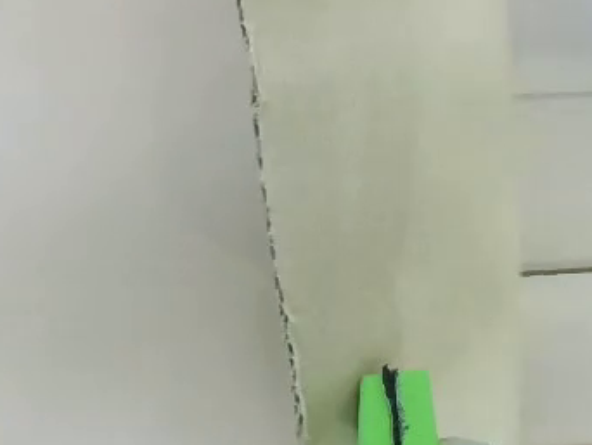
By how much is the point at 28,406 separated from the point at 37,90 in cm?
24.5

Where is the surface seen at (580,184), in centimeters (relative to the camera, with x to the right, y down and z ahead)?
(15.0, -2.0, 30.8)

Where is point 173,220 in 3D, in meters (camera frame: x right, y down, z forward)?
(-0.073, -0.001, 0.369)

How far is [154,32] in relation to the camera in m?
0.336

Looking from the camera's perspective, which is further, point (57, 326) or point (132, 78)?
point (57, 326)

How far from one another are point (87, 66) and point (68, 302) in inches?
6.26

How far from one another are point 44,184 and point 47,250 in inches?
1.79

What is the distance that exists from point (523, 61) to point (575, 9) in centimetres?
3.9

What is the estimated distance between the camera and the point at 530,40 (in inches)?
11.52

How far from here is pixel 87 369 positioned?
0.422m

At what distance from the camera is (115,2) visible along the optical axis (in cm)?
33.7

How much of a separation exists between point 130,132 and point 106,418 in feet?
0.699

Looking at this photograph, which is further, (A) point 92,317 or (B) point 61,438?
(B) point 61,438

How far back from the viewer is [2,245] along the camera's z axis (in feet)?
1.336

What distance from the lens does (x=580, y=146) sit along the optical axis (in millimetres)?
302

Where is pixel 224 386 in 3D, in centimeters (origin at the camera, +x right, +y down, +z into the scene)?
(-4.7, 10.6, 39.7)

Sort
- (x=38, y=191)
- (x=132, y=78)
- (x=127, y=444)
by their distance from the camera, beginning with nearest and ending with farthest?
1. (x=132, y=78)
2. (x=38, y=191)
3. (x=127, y=444)

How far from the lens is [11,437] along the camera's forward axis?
470mm

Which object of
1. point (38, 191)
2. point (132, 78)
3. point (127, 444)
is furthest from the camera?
point (127, 444)

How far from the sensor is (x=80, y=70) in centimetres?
35.4

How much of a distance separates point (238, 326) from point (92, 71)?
0.176 meters

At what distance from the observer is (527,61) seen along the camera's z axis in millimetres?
296

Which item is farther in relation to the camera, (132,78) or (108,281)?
(108,281)
